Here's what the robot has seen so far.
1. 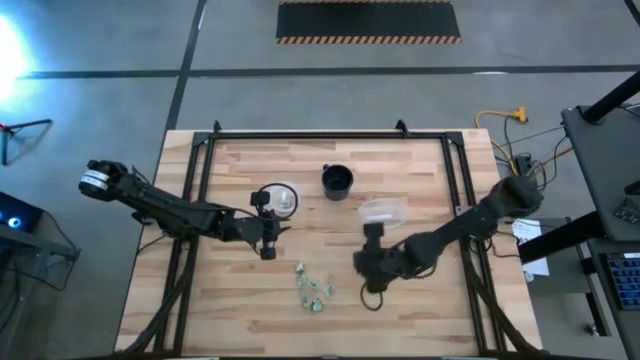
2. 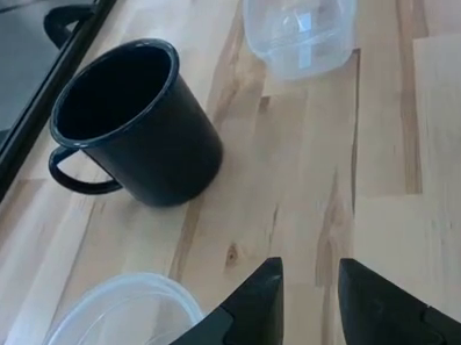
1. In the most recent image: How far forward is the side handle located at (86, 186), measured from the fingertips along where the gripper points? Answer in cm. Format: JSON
{"result_cm": 19.6}
